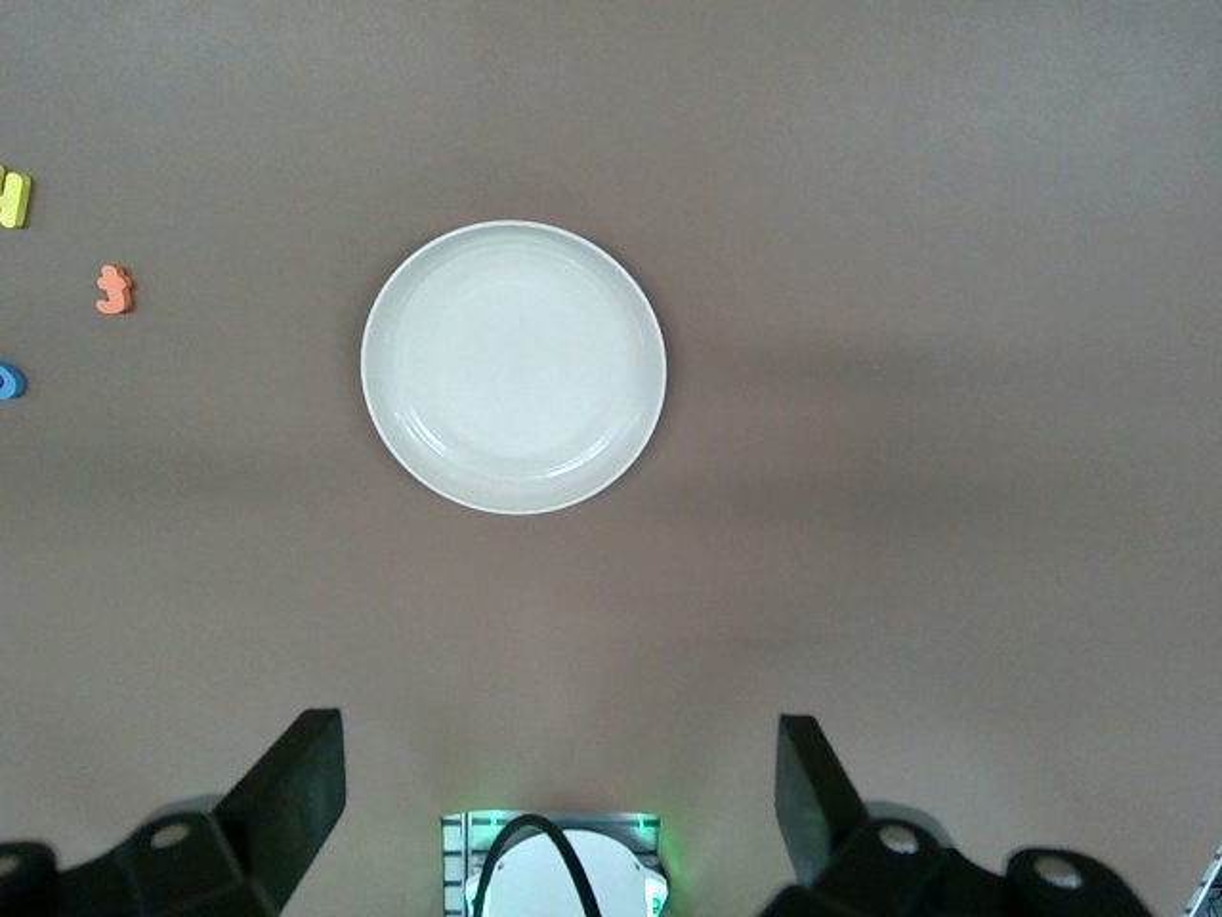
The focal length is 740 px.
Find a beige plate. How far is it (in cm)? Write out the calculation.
Pixel: (514, 367)
Edges: (361, 368), (667, 368)
Apparent size = 667 − 361 = 306 px
Real size ≈ 19.9 cm
Distance from the camera = focal length × real size ÷ apparent size = 740 × 19.9 ÷ 306 = 48.1 cm
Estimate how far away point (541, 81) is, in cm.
44.2
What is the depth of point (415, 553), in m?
0.56
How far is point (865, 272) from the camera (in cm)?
49.7
